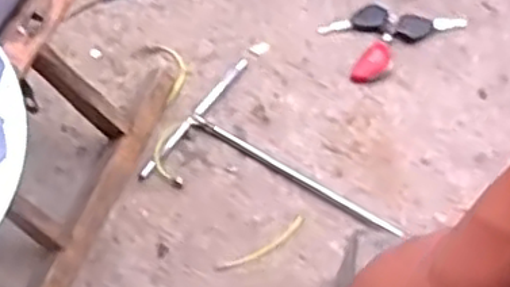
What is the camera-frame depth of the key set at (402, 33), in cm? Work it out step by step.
Edges: (352, 82), (458, 17)
Physical span parallel to the image plane ≈ 13.6 cm
Span in pixels = √((458 − 352)² + (82 − 17)²) = 124 px
Focal length ≈ 800 px
Distance = focal length × physical span / span in pixels = 800 × 13.6 / 124 = 87.7 cm
